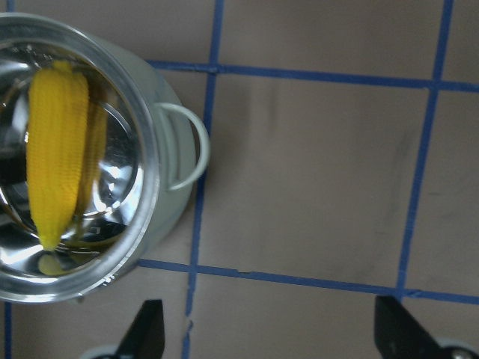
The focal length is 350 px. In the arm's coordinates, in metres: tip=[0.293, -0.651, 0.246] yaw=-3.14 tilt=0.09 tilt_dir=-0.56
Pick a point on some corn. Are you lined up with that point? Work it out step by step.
Corn: at (58, 91)
Where the gripper would land: (269, 217)
Error right in the picture ≈ -0.184 m
Error up in the picture ≈ 0.132 m
Picture right, in the arm's axes = (cos(yaw), sin(yaw)) = (cos(-3.14), sin(-3.14)) = (-1.000, -0.002)
Picture up, in the arm's axes = (-sin(yaw), cos(yaw)) = (0.002, -1.000)
Move = error right · picture right + error up · picture up = -0.184 · (-1.000, -0.002) + 0.132 · (0.002, -1.000) = (0.184, -0.132) m
New position = tip + move = (0.293, -0.651) + (0.184, -0.132) = (0.477, -0.783) m
Distance to move = √(0.184² + (-0.132)²) = 0.226 m
Lined up (within 0.02 m)? 0.226 ≥ 0.02, so no
